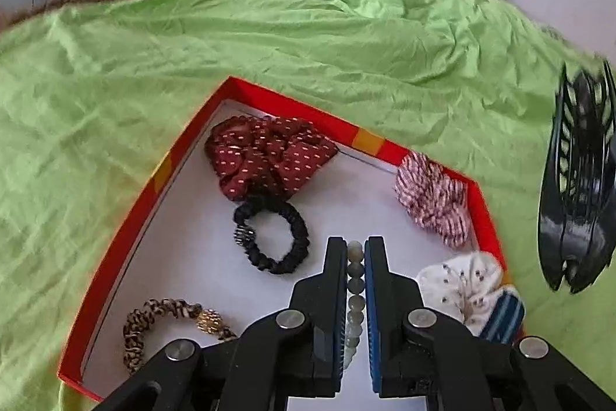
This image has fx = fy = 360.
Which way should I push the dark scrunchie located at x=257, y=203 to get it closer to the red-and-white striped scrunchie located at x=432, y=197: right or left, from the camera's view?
right
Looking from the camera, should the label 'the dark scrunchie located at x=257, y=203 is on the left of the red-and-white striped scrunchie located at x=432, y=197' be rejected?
no
